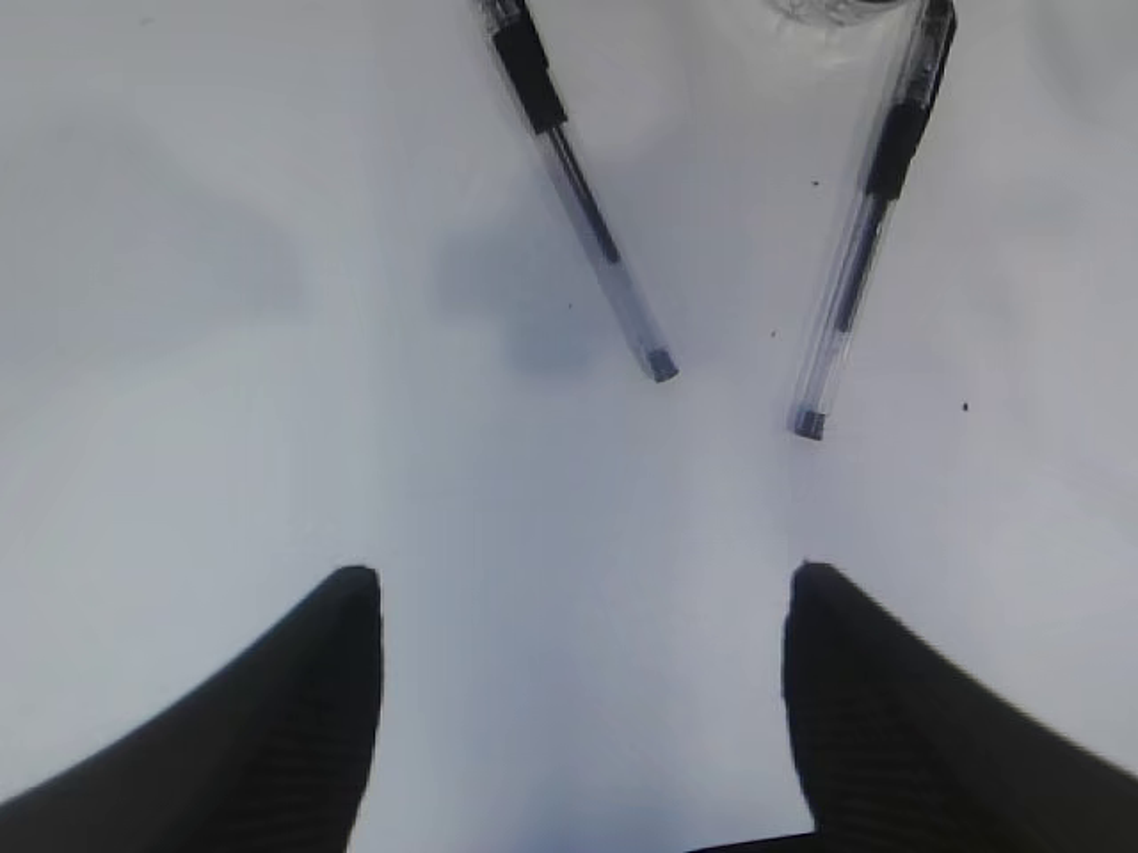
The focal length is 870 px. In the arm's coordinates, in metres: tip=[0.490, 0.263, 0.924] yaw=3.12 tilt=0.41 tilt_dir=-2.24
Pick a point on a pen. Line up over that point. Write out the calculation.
Pen: at (934, 31)
Going straight down, the gripper lands at: (455, 482)
Gap right in the picture ≈ 0.156 m
Gap up in the picture ≈ 0.145 m
Picture right, in the arm's axes = (cos(yaw), sin(yaw)) = (cos(3.12), sin(3.12)) = (-1.000, 0.022)
Picture up, in the arm's axes = (-sin(yaw), cos(yaw)) = (-0.022, -1.000)
Move = gap right × picture right + gap up × picture up = 0.156 × (-1.000, 0.022) + 0.145 × (-0.022, -1.000) = (-0.159, -0.142) m
Target = tip + move = (0.490, 0.263) + (-0.159, -0.142) = (0.331, 0.121) m
Length of the move = √((-0.159)² + (-0.142)²) = 0.213 m
Lined up to begin with (within 0.02 m)? 0.213 ≥ 0.02, so no
